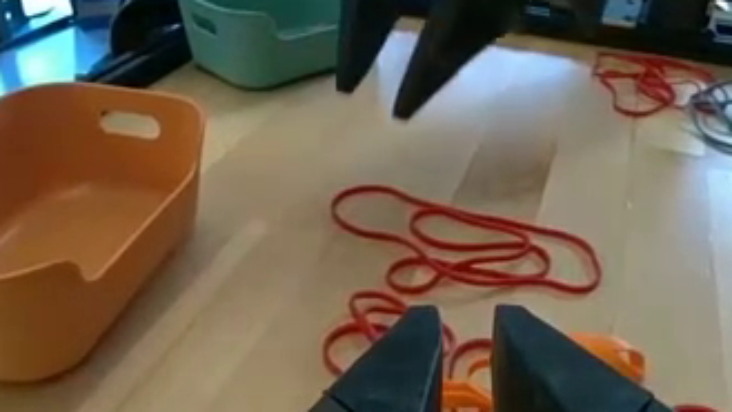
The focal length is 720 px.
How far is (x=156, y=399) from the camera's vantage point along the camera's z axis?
27.0cm

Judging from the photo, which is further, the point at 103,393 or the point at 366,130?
the point at 366,130

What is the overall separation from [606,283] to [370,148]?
0.564 ft

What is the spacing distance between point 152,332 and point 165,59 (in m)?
0.291

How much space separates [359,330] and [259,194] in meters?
0.122

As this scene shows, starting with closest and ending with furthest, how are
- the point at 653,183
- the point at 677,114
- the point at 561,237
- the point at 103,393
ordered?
the point at 103,393, the point at 561,237, the point at 653,183, the point at 677,114

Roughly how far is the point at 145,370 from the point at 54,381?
0.033 m

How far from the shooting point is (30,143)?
361mm

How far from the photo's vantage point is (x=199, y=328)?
0.303m

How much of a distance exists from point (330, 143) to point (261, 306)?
0.159 metres

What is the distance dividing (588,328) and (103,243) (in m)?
0.229

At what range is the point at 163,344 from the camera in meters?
0.295

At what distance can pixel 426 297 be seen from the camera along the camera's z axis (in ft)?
1.065

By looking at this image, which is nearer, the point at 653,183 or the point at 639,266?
the point at 639,266

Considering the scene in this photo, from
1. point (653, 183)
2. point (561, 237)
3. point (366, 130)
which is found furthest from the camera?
point (366, 130)

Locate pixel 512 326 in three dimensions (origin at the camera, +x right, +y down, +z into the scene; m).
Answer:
(0.020, 0.016, 0.097)

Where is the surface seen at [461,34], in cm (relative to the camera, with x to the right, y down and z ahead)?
(4.6, -8.2, 34.5)

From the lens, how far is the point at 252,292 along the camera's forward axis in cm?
32.5

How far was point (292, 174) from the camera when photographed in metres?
0.417

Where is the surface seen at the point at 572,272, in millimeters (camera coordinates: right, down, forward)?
(100, 32, 345)

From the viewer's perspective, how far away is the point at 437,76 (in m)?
0.352

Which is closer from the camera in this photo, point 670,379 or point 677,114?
point 670,379

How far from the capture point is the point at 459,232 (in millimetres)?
370
